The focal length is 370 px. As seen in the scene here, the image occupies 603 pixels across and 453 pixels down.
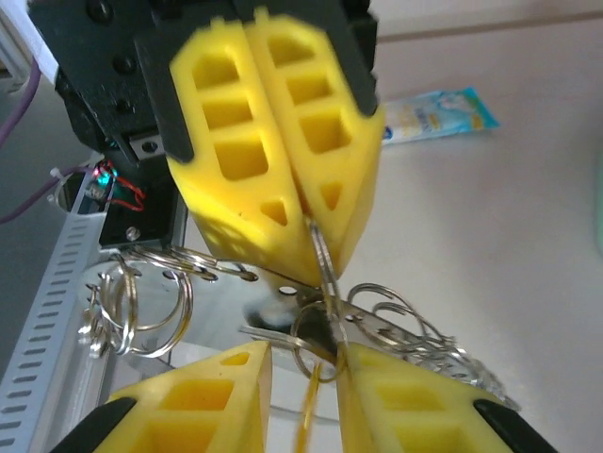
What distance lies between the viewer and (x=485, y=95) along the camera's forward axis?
1.598ft

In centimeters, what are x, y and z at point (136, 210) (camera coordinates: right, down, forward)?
(-16.9, -1.6, 38.1)

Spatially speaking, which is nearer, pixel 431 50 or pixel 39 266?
pixel 39 266

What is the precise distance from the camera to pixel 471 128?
0.42 meters

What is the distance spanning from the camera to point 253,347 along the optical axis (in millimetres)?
85

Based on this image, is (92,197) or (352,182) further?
(92,197)

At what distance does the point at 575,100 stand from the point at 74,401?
2.053ft

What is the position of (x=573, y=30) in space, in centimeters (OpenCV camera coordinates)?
(43.8, -31.3, 58.7)

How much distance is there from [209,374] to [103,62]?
9.1cm

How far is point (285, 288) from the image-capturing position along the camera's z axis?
0.09m

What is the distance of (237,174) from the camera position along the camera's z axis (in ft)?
0.28

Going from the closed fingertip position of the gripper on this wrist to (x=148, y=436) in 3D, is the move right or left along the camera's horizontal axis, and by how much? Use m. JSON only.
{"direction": "left", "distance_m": 0.025}

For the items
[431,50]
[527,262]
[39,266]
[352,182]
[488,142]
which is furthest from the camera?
[431,50]

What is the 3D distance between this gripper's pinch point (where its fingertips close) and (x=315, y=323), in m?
0.009

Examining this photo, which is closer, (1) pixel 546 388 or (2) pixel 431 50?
(1) pixel 546 388

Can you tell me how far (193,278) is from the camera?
0.10 m

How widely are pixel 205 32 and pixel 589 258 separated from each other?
367 mm

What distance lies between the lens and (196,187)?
7.7 cm

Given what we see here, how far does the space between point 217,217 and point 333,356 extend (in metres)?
0.05

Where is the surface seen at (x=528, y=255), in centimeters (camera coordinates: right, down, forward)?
(20.3, 2.6, 32.6)

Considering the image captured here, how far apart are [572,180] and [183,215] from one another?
1.332 feet

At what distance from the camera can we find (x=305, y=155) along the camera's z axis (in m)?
0.08

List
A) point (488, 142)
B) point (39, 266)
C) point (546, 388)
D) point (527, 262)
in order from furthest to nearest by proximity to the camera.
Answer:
point (488, 142)
point (39, 266)
point (527, 262)
point (546, 388)

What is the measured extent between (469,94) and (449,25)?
10.07 inches

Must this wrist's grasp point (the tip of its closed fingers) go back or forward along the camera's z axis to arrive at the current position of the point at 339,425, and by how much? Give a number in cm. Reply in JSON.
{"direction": "forward", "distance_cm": 15.7}

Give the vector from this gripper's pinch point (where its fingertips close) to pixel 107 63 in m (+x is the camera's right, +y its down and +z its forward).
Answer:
(-0.056, -0.080, 0.011)

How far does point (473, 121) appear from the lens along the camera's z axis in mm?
425
